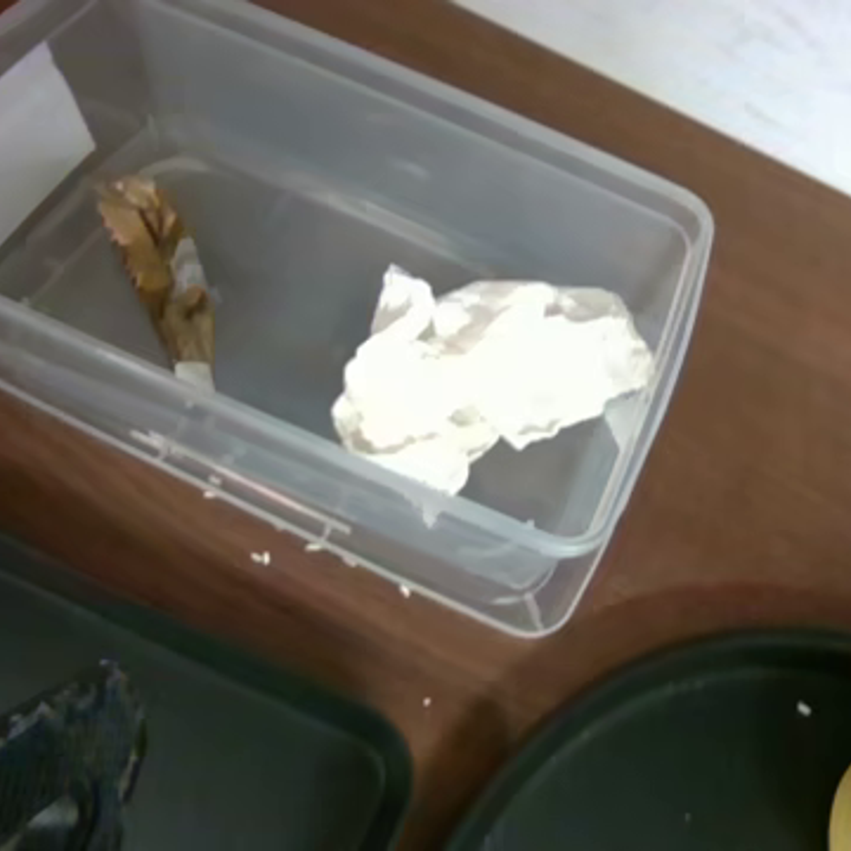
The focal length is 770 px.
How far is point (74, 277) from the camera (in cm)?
39.2
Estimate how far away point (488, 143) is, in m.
0.370
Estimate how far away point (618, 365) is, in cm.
32.3
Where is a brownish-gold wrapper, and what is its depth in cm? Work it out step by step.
Position in the image: (143, 221)
Edge pixels: (140, 294), (200, 266)
Span in the image = sqrt((200 - 140)**2 + (294 - 266)**2) = 66 px
Actual span ~ 3.4 cm
Distance = focal length * actual span / span in the image = 770 * 3.4 / 66 = 39.7 cm
